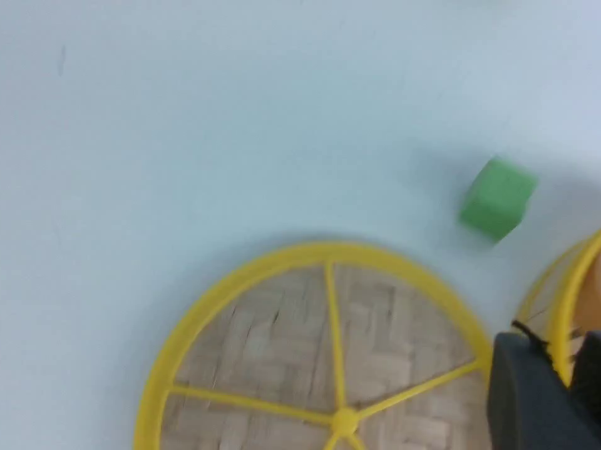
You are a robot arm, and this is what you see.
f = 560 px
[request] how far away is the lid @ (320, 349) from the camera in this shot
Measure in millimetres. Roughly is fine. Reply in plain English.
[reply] The z-distance from the camera to the lid @ (320, 349) is 328mm.
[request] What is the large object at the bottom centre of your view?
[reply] It is a round woven lid with a yellow rim and yellow spokes.
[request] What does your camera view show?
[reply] It shows a round woven piece with yellow trim, a green block and part of a yellow-rimmed container on a light surface, with a dark gripper part at the lower right.
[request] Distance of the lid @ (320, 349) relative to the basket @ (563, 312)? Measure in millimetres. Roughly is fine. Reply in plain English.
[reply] A string stretched from the basket @ (563, 312) to the lid @ (320, 349) would measure 140mm.
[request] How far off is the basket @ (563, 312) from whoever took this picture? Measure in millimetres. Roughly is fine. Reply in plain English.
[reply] The image puts the basket @ (563, 312) at a depth of 311mm.
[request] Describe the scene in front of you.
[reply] A round woven lid with a yellow rim and yellow spokes lies on a pale, plain surface. A small green block sits above it to the right, and part of another yellow-rimmed woven item shows at the right edge. A dark gripper part reaches in at the lower right.
